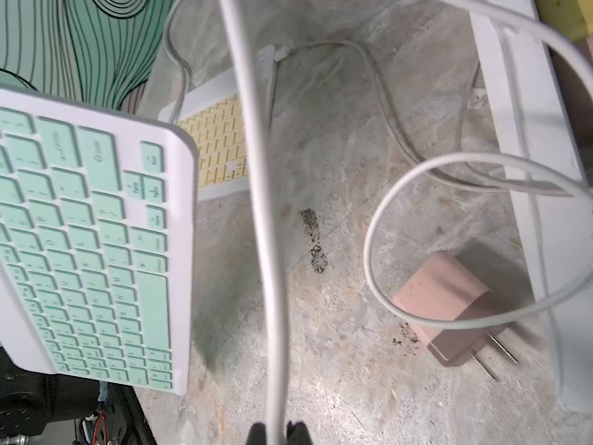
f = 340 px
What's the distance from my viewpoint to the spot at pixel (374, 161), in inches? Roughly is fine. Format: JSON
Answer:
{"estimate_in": 10}
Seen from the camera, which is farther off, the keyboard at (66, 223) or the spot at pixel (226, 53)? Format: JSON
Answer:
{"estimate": "spot at pixel (226, 53)"}
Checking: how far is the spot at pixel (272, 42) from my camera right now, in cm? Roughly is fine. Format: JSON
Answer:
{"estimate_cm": 37}
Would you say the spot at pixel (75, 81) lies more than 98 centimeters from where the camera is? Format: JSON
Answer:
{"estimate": false}
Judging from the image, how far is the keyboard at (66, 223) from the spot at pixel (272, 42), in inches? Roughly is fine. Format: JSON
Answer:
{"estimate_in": 11}
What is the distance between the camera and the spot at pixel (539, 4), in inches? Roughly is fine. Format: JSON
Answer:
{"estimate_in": 7}
